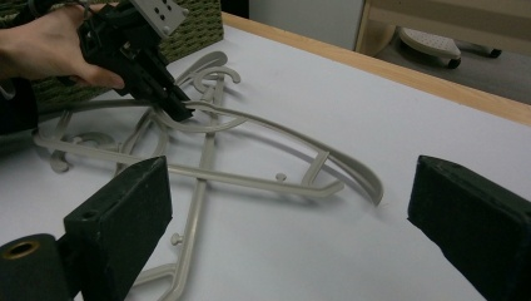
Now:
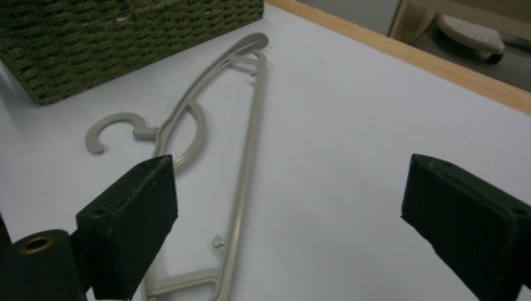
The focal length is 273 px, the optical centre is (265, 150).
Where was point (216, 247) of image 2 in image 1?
[174, 244]
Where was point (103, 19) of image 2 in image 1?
hidden
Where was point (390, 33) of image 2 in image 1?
[355, 47]
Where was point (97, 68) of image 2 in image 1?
[62, 93]
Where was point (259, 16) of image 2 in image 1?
[220, 38]
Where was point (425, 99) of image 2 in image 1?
[370, 98]
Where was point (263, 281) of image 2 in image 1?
[219, 271]
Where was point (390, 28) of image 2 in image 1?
[354, 43]
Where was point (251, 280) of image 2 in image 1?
[207, 271]
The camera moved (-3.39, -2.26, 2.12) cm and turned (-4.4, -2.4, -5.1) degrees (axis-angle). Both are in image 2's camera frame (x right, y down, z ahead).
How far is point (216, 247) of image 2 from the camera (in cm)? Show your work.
Match in image 1: (174, 244)
Lens distortion: small
With the camera's turn undone = (174, 244) rotated by (4.4, 2.4, 5.1) degrees = (182, 212)
Parallax in y = 212 - 247 = -35 px
Pixels from centre = 212 - 150 = 62 px
Depth = (focal length * move down - pixels from centre * move ahead) / parallax = (273 * (-2.26) - 62 * 2.12) / (-35) = (-616.98 - 131.44) / (-35) = -748.42 / (-35) = 21.4 cm
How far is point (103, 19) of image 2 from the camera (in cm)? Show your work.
Match in image 1: hidden, so can't triangulate
Depth by eye ~ 32.5 cm
